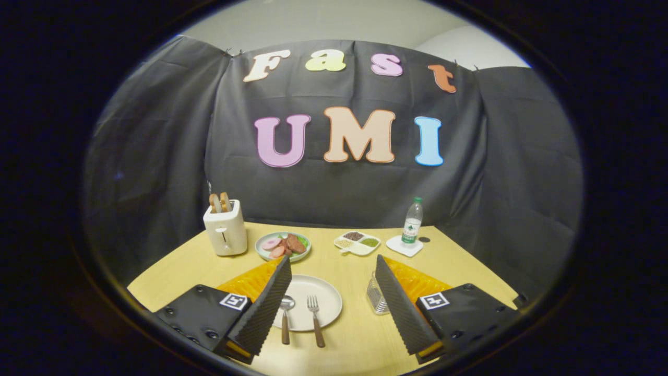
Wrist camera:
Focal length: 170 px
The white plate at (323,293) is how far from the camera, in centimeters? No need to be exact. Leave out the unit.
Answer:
37
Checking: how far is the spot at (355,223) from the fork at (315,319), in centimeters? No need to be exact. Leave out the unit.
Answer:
69
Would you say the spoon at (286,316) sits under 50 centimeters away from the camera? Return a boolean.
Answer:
True
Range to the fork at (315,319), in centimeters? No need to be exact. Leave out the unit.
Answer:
28
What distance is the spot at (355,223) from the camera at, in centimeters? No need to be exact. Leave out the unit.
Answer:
94
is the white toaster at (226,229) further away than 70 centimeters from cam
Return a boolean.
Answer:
False
